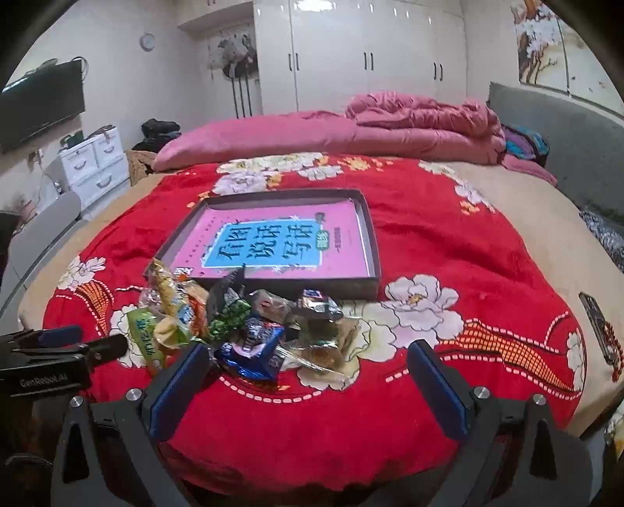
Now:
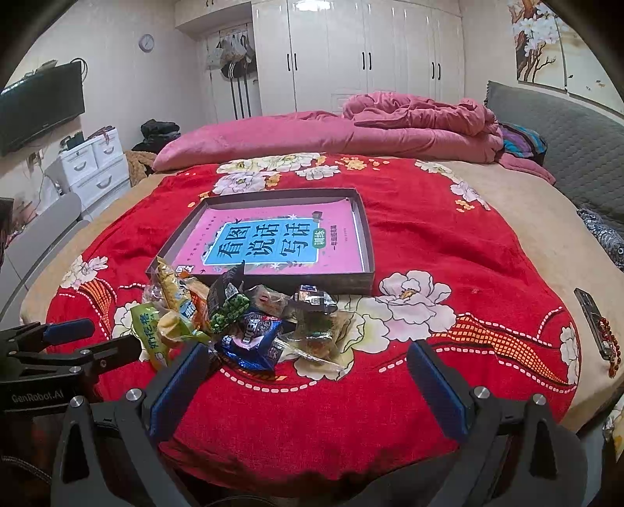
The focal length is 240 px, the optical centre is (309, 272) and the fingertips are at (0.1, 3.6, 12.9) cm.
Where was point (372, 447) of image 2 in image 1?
[377, 459]
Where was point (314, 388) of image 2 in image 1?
[318, 398]
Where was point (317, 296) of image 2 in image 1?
[322, 303]
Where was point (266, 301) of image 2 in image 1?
[268, 306]
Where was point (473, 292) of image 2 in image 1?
[480, 297]
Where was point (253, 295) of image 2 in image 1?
[254, 300]
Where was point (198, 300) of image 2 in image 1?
[196, 305]
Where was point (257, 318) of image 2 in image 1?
[259, 324]
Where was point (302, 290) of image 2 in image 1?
[306, 296]
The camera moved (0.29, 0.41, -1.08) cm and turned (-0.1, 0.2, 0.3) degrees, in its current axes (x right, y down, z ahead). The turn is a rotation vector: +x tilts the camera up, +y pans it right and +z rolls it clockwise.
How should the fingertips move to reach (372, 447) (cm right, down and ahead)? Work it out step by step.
Same point in image 1: (377, 459)
Lens distortion: too large to triangulate
Estimated depth ≈ 15.2 cm
Right of the camera ≈ 5.2 cm
Down from the camera ≈ 14.2 cm
From the fingertips = (right, down, depth) - fingertips = (5.2, 14.2, 15.2) - (0.1, 3.6, 12.9) = (5.1, 10.6, 2.3) cm
Between the fingers? no
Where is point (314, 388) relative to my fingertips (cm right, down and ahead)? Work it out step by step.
Same point in image 1: (318, 398)
Lens distortion: too large to triangulate
Estimated depth ≈ 19.0 cm
Right of the camera ≈ 0.4 cm
Down from the camera ≈ 10.0 cm
From the fingertips = (right, down, depth) - fingertips = (0.4, 10.0, 19.0) - (0.1, 3.6, 12.9) = (0.3, 6.4, 6.1) cm
Between the fingers? no
